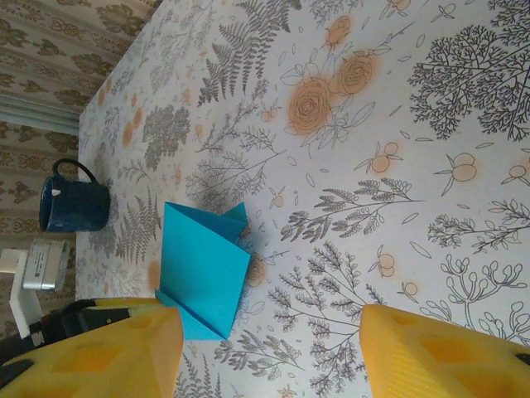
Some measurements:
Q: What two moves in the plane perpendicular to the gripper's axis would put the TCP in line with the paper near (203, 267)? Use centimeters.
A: 5.7cm to the left; 10.5cm down
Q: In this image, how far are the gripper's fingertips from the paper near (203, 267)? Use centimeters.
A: approximately 20.3cm
